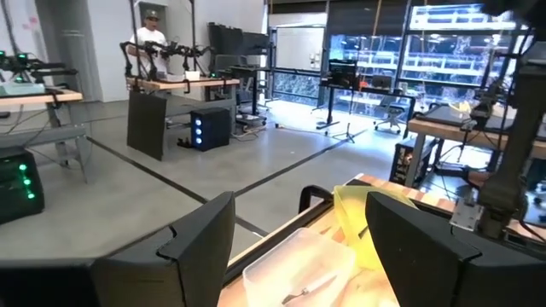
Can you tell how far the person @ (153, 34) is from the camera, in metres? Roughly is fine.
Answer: 3.33 m.
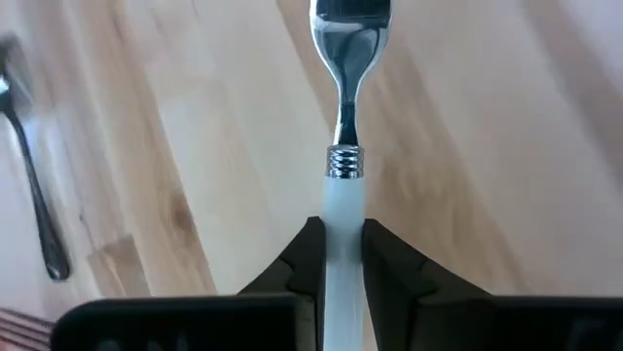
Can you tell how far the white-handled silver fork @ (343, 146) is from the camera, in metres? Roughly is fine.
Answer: 0.10 m.
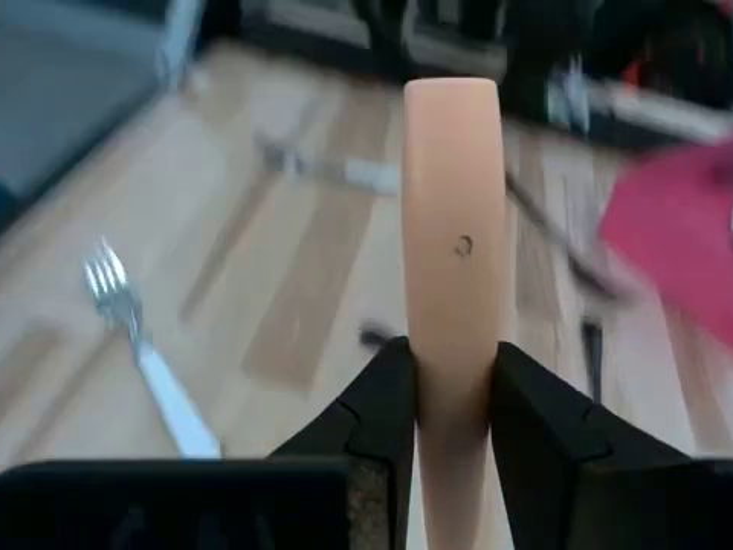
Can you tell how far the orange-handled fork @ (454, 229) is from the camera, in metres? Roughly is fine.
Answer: 0.08 m.
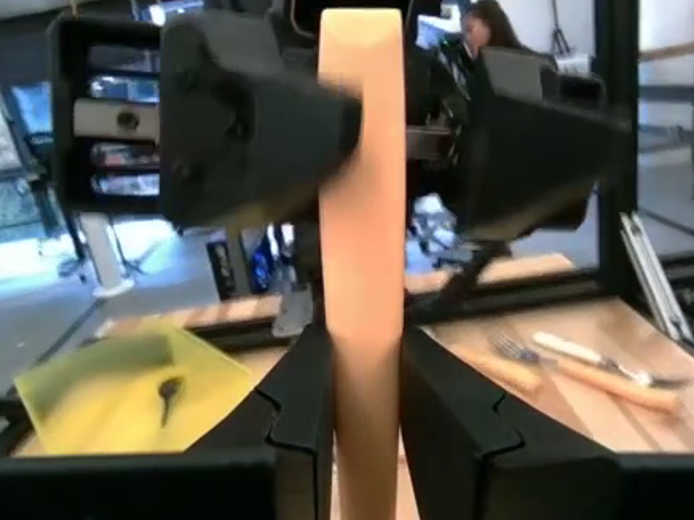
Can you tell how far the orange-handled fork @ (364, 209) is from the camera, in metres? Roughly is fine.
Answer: 0.10 m.
